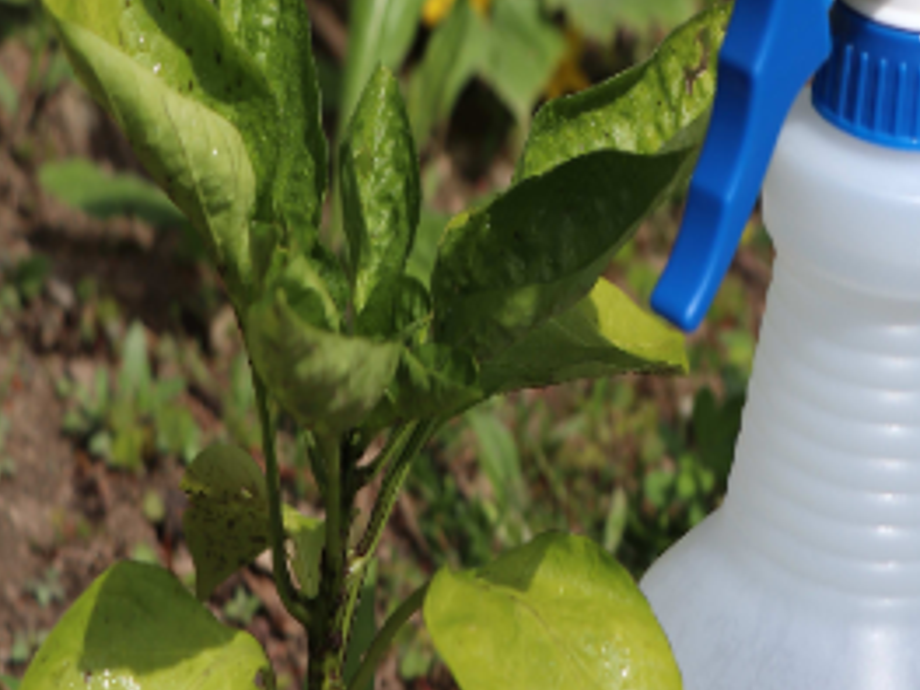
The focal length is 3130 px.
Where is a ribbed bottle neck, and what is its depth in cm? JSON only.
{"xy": [858, 443], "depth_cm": 60.0}
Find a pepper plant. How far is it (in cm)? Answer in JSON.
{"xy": [355, 418], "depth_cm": 58.1}
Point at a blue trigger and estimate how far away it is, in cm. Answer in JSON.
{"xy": [750, 92], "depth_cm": 56.1}
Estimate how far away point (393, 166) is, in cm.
62.5
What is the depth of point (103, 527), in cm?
85.7
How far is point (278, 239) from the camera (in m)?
0.603
